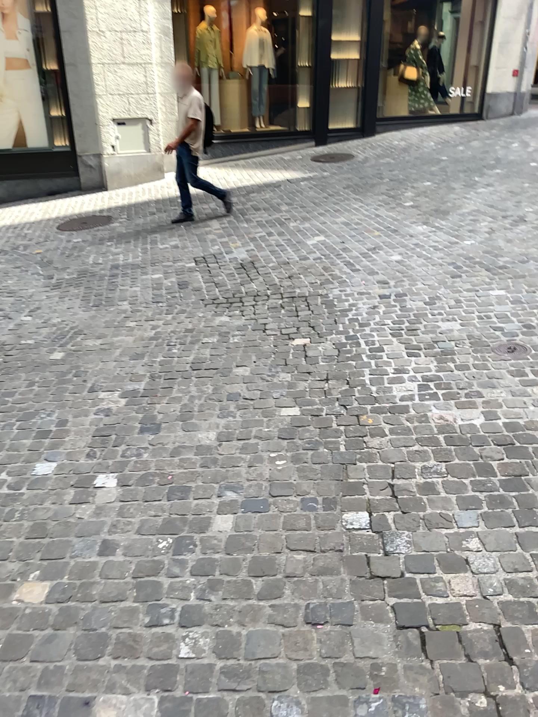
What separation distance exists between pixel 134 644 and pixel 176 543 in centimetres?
43

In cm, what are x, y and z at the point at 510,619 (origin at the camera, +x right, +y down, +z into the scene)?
(71, 78, 174)

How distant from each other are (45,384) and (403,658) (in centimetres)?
266

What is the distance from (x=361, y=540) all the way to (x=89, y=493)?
3.74 feet

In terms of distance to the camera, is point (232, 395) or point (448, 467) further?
point (232, 395)

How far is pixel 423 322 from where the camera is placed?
3914mm

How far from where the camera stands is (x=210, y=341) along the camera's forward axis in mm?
3959

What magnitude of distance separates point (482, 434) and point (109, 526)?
1627 millimetres

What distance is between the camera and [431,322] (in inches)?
154

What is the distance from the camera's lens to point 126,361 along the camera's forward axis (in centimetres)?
377

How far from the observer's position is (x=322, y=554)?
2.04 metres

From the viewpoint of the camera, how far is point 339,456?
2.59 m

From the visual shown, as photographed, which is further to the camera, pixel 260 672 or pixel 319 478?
pixel 319 478

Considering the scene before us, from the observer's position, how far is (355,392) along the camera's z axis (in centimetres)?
312

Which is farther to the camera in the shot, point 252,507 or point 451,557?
point 252,507

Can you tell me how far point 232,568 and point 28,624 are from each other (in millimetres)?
657

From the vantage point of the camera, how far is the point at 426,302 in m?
4.24

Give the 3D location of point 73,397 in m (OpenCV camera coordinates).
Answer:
(-1.10, 0.27, 3.36)

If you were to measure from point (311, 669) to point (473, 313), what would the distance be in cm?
285

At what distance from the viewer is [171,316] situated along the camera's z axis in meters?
4.50

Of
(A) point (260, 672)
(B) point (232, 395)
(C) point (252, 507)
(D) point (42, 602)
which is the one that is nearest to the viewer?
(A) point (260, 672)

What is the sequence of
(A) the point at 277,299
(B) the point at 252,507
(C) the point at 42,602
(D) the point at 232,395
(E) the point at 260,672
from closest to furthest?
1. (E) the point at 260,672
2. (C) the point at 42,602
3. (B) the point at 252,507
4. (D) the point at 232,395
5. (A) the point at 277,299

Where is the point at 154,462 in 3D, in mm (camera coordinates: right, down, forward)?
(-508, 499, 2664)
